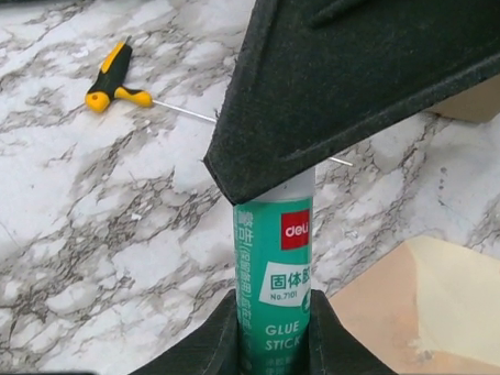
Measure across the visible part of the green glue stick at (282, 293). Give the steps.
Physical size ≈ 1.9 cm
Edge pixels: (236, 292), (310, 294)
Size in pixels = √((310 − 236)² + (294 − 292)²) = 74 px
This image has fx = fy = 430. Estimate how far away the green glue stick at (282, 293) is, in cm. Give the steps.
Distance = focal length × physical size ÷ size in pixels = 430 × 1.9 ÷ 74 = 11.0 cm
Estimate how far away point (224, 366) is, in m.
0.08
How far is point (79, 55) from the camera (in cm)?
41.6
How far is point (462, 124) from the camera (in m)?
0.45
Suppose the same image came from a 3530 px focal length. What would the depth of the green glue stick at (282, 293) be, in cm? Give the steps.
Distance = focal length × physical size ÷ size in pixels = 3530 × 1.9 ÷ 74 = 90.6 cm
